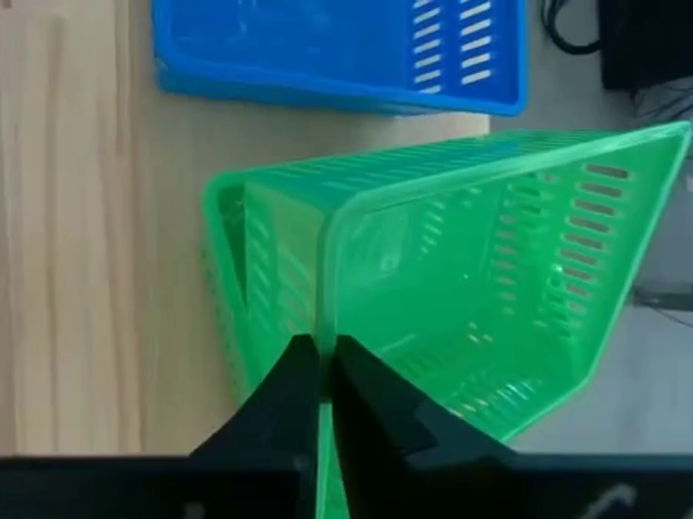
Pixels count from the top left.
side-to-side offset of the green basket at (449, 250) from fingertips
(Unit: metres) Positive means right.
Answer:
0.065
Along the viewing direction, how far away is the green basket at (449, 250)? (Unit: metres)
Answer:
0.223
